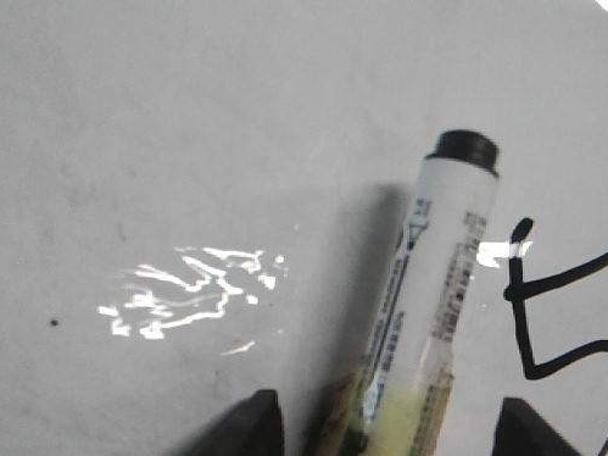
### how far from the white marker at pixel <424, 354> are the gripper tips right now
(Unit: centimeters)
2.0 cm from the fingertips.

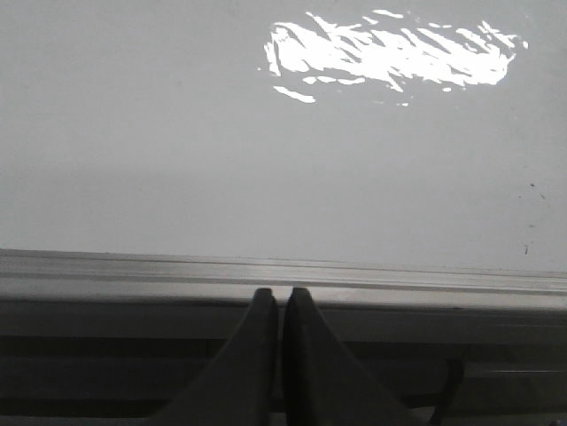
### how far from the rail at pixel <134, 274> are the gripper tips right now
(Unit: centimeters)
8.0 cm from the fingertips.

